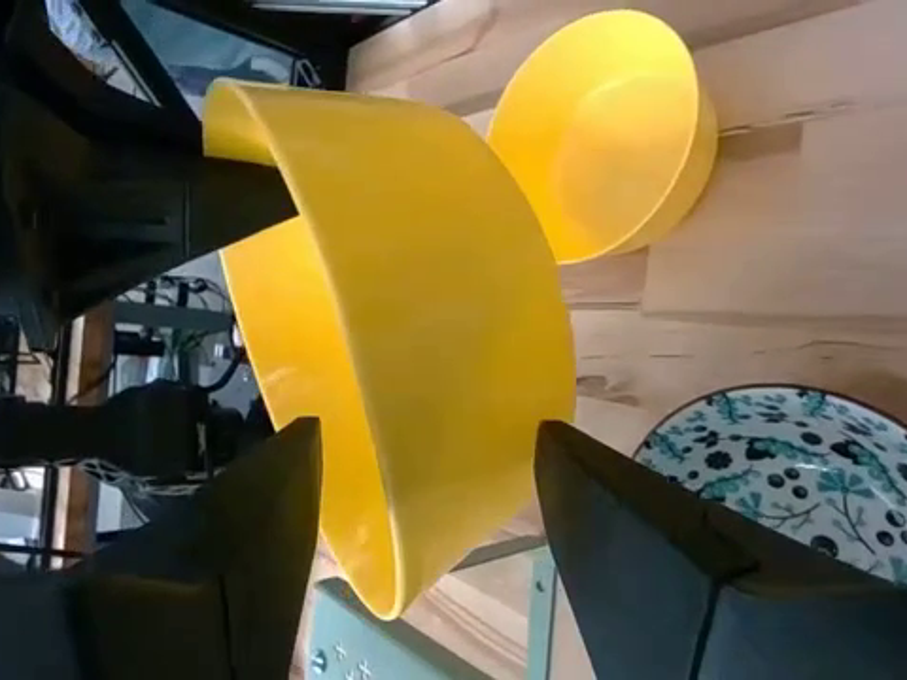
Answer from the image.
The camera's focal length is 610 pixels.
Question: The patterned bowl near (x=805, y=471) sideways from the fingers: how far? Measure in inches. A rough figure will do.
Answer: right: 6

Question: What's the along-axis gap between the gripper tips and the patterned bowl near (x=805, y=471)? Measure in inches. A rough figure will do. Leave out the unit.
Answer: 4

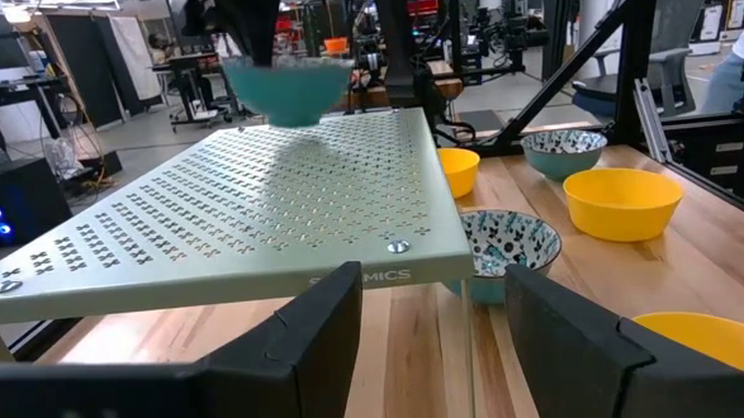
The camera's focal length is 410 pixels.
Question: The pale green perforated metal stand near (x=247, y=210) sideways from the fingers: how far? Measure in inches. A rough figure will do.
Answer: left: 4

Question: What's the along-axis gap between the gripper tips and the pale green perforated metal stand? Measure in inches. A rough figure will do. Leave out the unit.
Answer: 5

